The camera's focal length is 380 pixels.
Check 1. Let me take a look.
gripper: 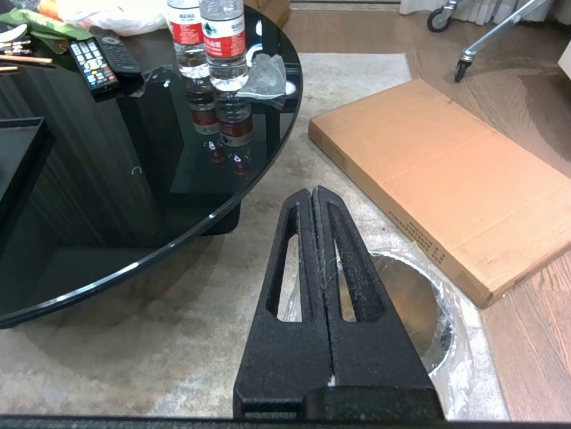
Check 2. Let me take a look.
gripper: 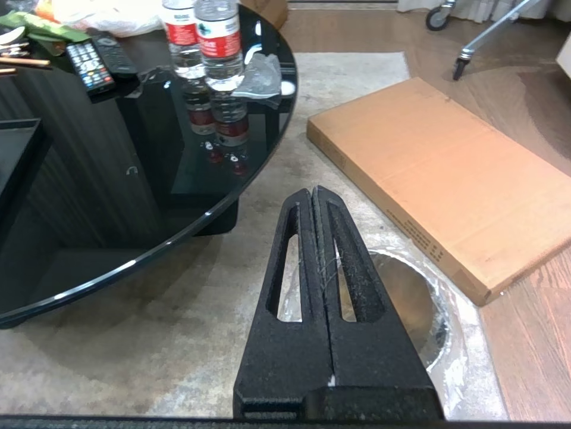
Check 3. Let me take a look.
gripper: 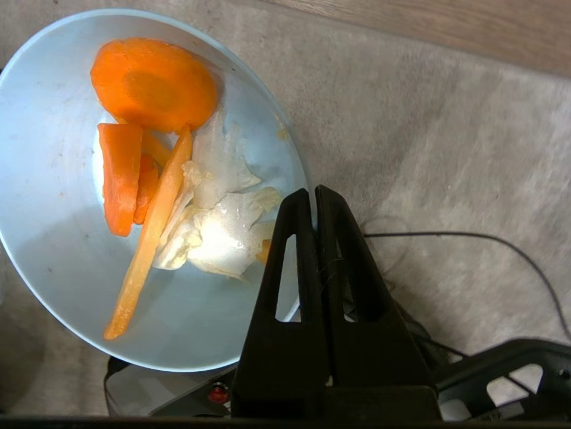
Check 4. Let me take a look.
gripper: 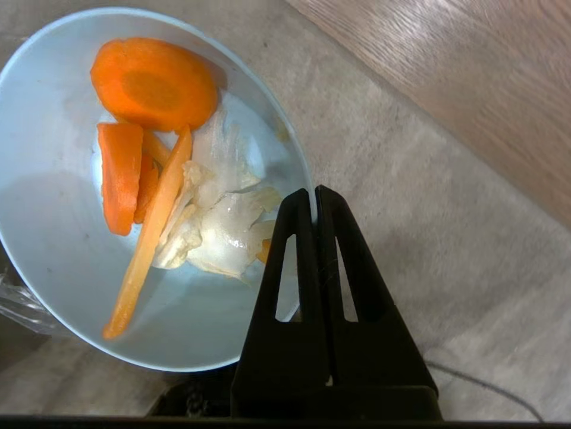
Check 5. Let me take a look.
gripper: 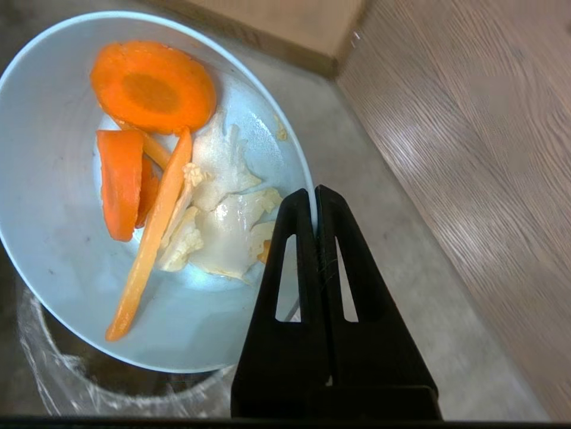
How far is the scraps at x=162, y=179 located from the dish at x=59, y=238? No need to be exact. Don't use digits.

fifty-one millimetres

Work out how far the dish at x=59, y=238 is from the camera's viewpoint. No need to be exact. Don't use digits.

one hundred fifty-three millimetres

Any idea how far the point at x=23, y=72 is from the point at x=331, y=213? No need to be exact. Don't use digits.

one hundred five millimetres

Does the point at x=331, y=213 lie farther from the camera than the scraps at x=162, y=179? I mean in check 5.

no

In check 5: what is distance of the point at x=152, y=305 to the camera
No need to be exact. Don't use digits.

one hundred fifty-eight millimetres

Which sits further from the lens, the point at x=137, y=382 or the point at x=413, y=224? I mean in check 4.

the point at x=137, y=382

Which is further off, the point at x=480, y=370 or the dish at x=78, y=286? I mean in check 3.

the point at x=480, y=370

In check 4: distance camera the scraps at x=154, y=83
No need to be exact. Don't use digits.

one hundred twenty-nine millimetres

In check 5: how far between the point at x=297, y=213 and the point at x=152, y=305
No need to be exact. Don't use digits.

eighty millimetres

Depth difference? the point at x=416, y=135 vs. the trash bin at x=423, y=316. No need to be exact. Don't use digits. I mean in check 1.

five hundred fifty-three millimetres

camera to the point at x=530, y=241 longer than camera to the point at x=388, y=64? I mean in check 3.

yes

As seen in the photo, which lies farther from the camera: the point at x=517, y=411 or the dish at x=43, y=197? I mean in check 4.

the point at x=517, y=411

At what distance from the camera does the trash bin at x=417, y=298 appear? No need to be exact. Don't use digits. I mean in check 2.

five hundred eighty-six millimetres

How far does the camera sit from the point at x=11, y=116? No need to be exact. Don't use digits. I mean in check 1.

six hundred thirteen millimetres

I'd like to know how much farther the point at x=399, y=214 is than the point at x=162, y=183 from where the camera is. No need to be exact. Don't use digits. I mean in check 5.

four hundred sixty-nine millimetres

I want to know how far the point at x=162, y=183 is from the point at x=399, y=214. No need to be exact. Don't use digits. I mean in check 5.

five hundred twenty-one millimetres

